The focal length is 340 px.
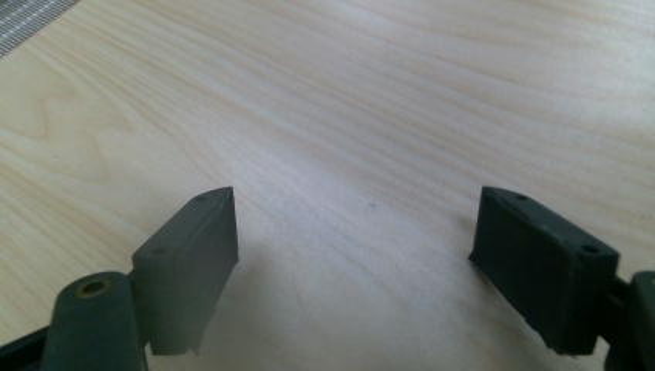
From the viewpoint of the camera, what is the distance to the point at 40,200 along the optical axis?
12.8cm

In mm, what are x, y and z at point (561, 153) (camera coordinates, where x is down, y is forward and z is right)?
(-11, 116, 82)

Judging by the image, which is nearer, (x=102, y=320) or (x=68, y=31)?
(x=102, y=320)

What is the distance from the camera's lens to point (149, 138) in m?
0.136

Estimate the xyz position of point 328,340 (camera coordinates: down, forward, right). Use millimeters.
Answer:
(45, 97, 0)

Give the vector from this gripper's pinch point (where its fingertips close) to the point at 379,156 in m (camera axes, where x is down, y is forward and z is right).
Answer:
(-0.017, 0.010, 0.010)

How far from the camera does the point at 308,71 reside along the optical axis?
5.69 inches

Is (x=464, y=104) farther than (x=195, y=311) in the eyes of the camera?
Yes

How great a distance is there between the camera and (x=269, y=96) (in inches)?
5.53

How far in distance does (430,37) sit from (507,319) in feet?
0.379

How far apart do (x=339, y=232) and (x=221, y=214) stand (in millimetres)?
47

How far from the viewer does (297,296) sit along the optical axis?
4.06 inches

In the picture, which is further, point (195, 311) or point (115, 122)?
point (115, 122)

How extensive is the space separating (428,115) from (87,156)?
0.137m

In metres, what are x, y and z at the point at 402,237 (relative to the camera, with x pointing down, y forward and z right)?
(0.017, 0.108, 0.024)

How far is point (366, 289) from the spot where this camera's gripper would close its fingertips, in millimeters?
28

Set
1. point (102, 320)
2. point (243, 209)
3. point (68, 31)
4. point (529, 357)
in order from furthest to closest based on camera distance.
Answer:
point (68, 31) → point (243, 209) → point (529, 357) → point (102, 320)

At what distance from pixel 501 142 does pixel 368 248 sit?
0.062 meters

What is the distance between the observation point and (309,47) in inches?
5.97

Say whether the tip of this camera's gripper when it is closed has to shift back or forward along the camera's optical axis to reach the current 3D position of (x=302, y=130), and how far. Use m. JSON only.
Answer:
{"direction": "forward", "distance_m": 0.019}

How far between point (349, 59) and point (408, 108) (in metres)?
0.036

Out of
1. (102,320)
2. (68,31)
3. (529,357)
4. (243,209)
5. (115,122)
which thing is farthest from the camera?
(68,31)

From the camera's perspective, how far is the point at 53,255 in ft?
0.383

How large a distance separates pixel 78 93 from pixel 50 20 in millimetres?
64

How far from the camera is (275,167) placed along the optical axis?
0.125 metres

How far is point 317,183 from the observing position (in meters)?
0.120

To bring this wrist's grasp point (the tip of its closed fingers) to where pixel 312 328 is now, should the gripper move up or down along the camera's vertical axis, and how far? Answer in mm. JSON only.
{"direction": "down", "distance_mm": 36}
